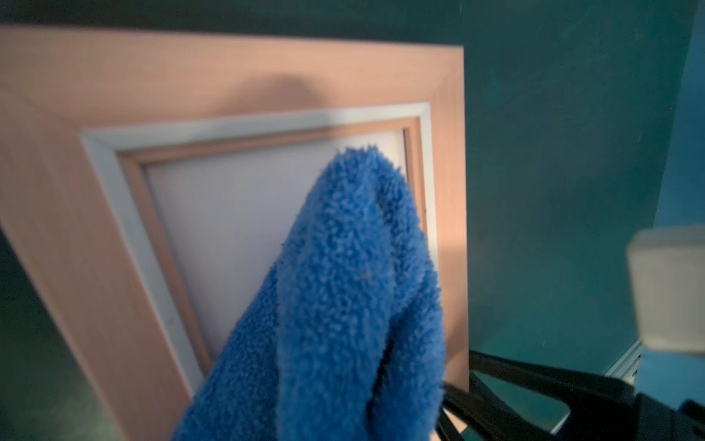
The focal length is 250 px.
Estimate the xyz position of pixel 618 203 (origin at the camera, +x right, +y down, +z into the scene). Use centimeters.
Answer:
(27.6, -2.4, 25.2)

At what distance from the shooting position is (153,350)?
0.075 metres

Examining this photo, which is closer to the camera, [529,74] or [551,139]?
[529,74]

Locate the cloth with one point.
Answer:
[343, 286]

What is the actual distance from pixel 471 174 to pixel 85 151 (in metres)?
0.162

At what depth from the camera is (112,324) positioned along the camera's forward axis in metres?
0.068

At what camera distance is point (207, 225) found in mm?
83

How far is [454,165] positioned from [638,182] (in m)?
0.302

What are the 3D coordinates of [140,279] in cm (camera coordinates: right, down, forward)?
(-6.0, 1.4, 7.1)

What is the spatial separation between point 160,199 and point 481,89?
15.8 centimetres

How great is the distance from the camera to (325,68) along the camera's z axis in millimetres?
82

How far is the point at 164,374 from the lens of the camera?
7.7 cm

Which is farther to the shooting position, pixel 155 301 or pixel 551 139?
pixel 551 139

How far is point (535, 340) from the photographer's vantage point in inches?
8.91

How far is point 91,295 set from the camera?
6.5cm

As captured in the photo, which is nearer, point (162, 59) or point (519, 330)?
point (162, 59)

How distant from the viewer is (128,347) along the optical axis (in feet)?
0.232

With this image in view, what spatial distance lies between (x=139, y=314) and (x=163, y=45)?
0.224 feet
